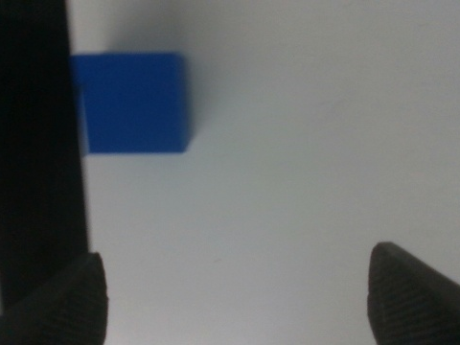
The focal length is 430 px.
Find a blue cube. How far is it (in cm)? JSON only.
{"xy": [132, 102], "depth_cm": 20.5}
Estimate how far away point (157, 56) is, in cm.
20.3
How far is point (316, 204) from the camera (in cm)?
27.5
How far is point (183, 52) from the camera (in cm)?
26.1
